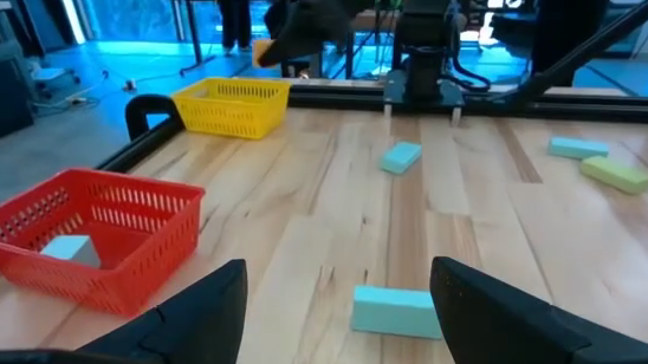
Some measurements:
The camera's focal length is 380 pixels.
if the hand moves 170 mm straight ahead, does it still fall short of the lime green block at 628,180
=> Yes.
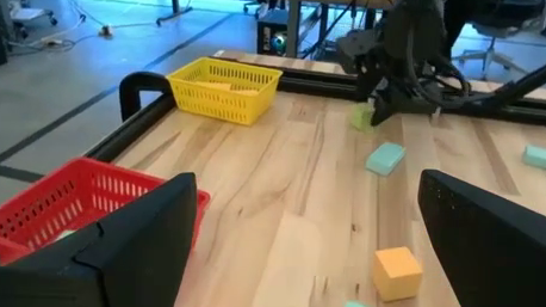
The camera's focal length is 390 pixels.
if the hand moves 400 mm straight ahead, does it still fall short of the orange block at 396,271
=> No.
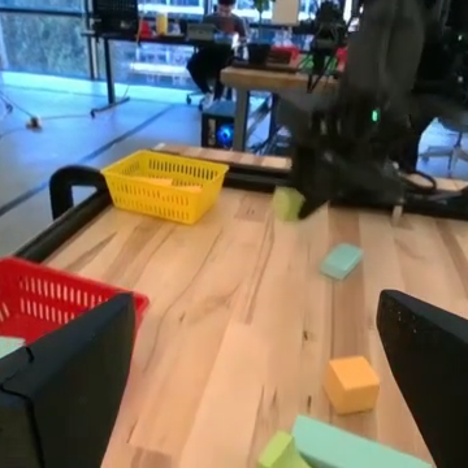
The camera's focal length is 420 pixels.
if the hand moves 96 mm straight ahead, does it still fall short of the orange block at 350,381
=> Yes.
